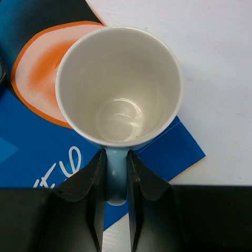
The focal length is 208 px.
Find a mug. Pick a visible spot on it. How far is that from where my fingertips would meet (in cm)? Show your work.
Where the fingertips would meet: at (116, 154), depth ≈ 14.9 cm
Mug: at (119, 84), depth ≈ 17.3 cm
Ahead = object depth - fingertip depth = 17.3 - 14.9 = 2.4 cm
Right of the fingertips ≈ 0.3 cm
Down from the fingertips ≈ -5.5 cm
Distance = sqrt(ahead^2 + right^2 + down^2) = sqrt(2.4^2 + 0.3^2 + (-5.5)^2) = 6.0 cm
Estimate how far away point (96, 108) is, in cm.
17.8
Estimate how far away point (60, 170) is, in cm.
22.8
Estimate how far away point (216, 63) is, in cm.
24.8
